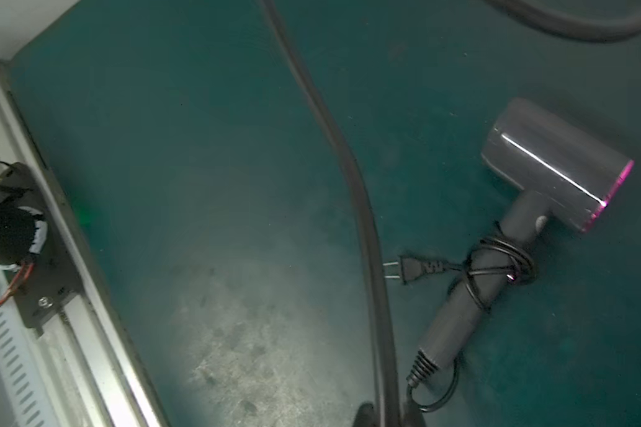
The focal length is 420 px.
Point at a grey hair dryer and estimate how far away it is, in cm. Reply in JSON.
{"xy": [568, 173], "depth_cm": 35.7}
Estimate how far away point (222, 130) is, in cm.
51.6
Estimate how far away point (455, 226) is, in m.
0.426
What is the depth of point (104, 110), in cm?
56.4
